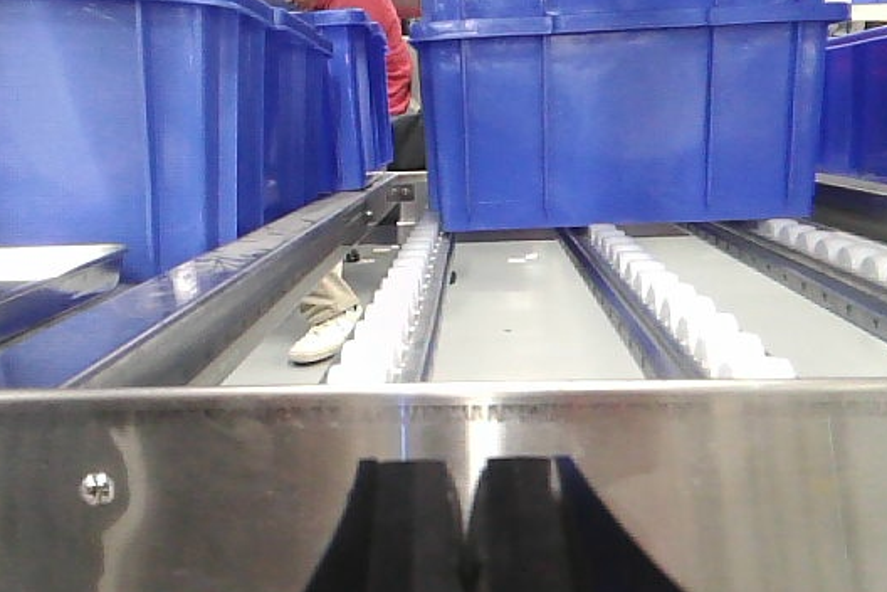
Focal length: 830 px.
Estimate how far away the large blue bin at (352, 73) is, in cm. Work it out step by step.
True size ~ 20.4 cm
Edge pixels: (339, 10), (373, 170)
Size in pixels = sqrt((373 - 339)**2 + (170 - 10)**2) = 164 px
Distance from the camera = focal length * true size / size in pixels = 830 * 20.4 / 164 = 103.2 cm
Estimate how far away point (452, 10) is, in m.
0.707
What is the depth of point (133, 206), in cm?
48.8
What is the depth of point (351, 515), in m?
0.102
